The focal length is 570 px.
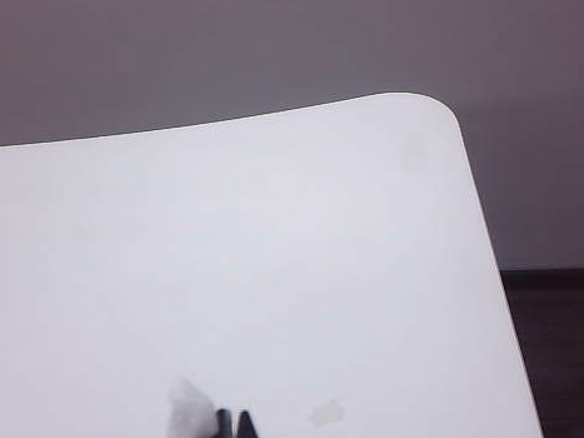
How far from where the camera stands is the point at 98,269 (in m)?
0.375

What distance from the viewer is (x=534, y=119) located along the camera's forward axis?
823mm

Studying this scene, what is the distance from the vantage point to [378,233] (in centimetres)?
36.1

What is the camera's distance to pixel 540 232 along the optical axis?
102.8 cm

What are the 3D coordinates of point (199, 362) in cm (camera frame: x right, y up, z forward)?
(-5.1, -7.8, 31.4)

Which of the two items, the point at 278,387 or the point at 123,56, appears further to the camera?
the point at 123,56

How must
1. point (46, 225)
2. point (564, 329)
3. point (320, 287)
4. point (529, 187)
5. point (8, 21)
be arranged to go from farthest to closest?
point (564, 329) → point (529, 187) → point (8, 21) → point (46, 225) → point (320, 287)

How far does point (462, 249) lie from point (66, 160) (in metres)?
0.320

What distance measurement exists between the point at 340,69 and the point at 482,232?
468 mm

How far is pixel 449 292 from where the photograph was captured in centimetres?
32.2

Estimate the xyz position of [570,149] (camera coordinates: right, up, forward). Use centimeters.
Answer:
(42.2, 10.5, 86.7)

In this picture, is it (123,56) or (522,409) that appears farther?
(123,56)

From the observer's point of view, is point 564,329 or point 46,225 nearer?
point 46,225

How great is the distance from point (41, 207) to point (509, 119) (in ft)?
2.144

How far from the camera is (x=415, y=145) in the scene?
0.416 meters

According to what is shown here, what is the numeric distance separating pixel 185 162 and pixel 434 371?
248 millimetres

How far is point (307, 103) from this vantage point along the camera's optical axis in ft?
2.653

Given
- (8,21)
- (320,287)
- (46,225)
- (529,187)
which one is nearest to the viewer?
(320,287)

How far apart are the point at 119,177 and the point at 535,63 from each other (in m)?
0.575

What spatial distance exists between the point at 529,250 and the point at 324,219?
815mm

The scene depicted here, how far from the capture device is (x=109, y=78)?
2.623 ft

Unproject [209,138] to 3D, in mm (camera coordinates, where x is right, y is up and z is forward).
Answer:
(-67, 66, 460)

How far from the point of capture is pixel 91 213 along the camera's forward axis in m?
0.416
